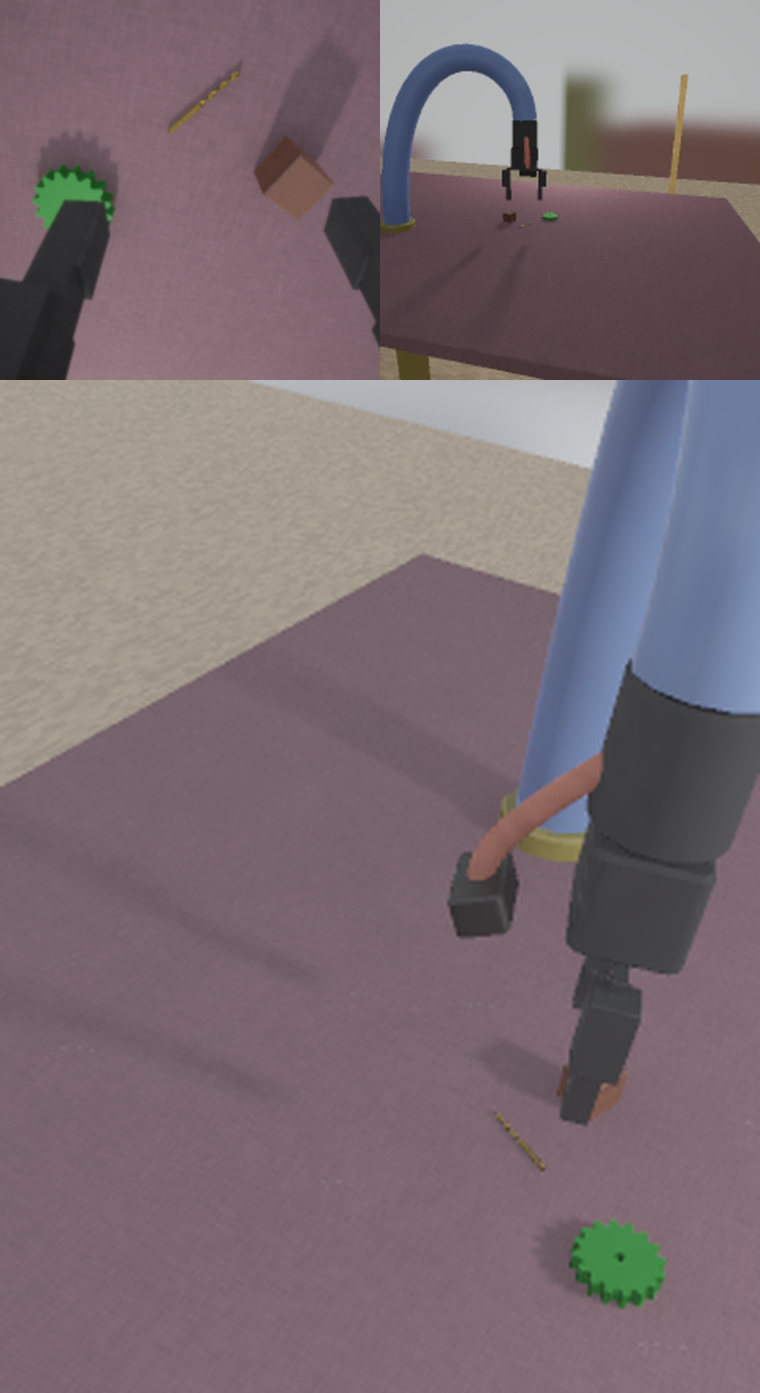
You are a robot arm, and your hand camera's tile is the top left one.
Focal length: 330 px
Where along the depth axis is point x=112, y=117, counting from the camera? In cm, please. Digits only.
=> 16.5
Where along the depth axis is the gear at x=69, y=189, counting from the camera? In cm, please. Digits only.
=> 17.5
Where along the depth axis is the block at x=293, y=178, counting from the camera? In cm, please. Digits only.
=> 15.5
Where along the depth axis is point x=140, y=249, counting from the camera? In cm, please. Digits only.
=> 21.0
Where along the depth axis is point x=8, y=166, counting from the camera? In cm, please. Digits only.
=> 17.9
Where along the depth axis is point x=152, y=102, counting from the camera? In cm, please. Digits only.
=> 16.2
